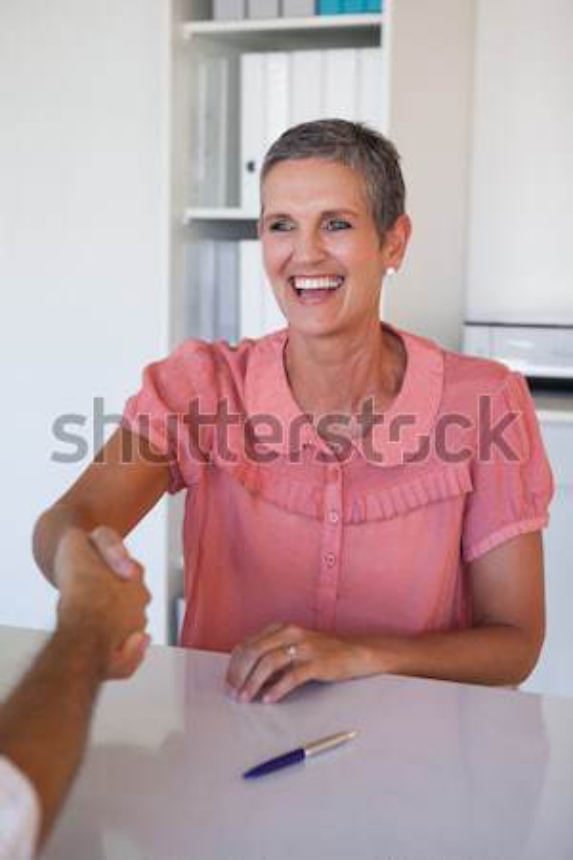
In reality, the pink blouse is 0.47 m wide.
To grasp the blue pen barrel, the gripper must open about 0.01 m.
